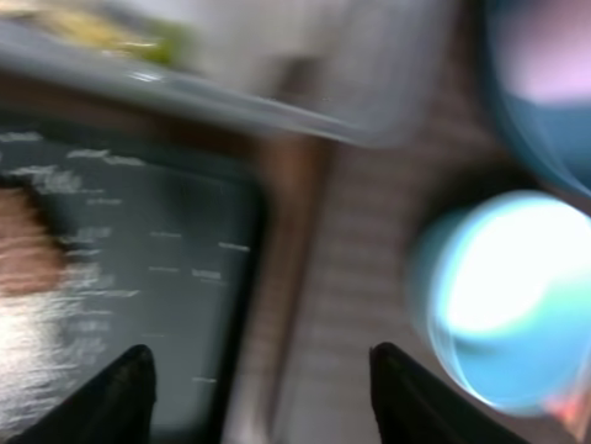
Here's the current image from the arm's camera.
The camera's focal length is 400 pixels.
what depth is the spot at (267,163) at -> 0.230 meters
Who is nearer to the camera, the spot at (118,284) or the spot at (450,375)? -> the spot at (118,284)
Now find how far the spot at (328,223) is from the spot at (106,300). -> 0.133 meters
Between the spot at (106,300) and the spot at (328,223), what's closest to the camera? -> the spot at (106,300)
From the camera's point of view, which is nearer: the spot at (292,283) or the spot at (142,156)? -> the spot at (142,156)
